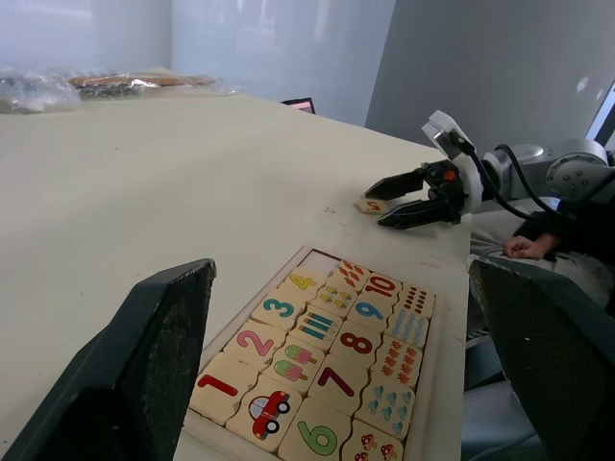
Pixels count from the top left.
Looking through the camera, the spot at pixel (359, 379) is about 0.224 m away.
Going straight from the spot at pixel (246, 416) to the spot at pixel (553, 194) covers 0.415 m.
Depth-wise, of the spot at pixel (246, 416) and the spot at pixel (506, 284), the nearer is the spot at pixel (506, 284).
